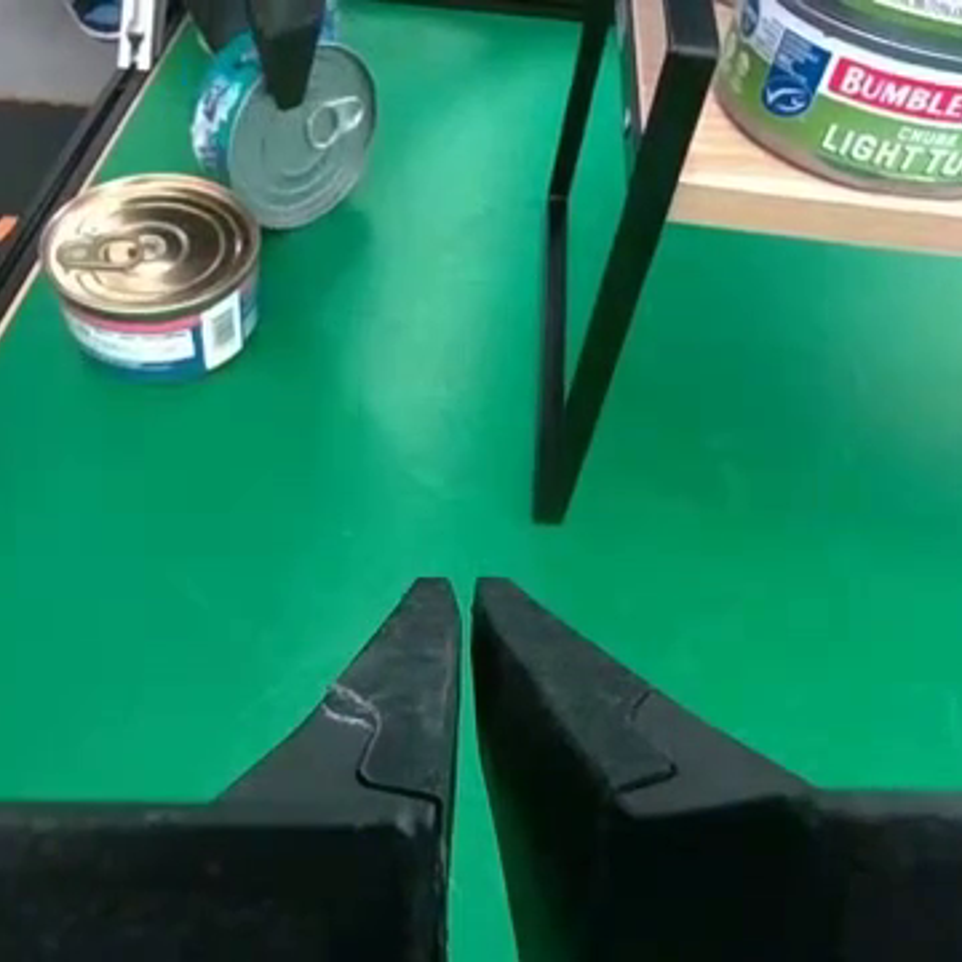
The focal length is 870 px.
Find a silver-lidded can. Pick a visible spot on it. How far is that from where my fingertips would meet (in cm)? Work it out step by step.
Where the fingertips would meet: pixel (482, 623), depth ≈ 10.9 cm
Silver-lidded can: pixel (148, 249), depth ≈ 34.7 cm
Ahead = object depth − fingertip depth = 34.7 − 10.9 = 23.8 cm
Right of the fingertips ≈ -11.0 cm
Down from the fingertips ≈ -10.9 cm
Total distance = √(ahead² + right² + down²) = √(23.8² + (-11.0)² + (-10.9)²) = 28.4 cm
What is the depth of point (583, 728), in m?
0.067
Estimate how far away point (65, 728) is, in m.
0.273
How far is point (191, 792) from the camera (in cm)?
26.3
